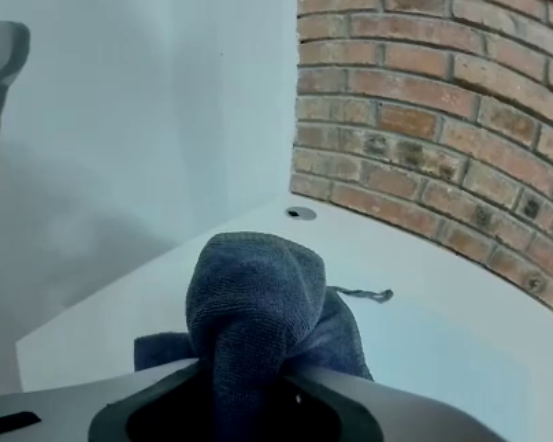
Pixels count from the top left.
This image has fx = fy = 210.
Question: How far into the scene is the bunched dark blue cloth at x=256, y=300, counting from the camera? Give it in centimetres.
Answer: Approximately 8.0 cm.

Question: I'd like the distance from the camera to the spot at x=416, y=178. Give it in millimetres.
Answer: Its depth is about 393 mm.

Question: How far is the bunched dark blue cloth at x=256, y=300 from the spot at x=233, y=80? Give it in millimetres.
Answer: Looks like 382 mm.

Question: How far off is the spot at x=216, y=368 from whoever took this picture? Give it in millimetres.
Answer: About 69 mm from the camera.

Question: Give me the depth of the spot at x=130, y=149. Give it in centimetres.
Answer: About 23.3 cm from the camera.

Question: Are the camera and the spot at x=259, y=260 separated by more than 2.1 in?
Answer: Yes

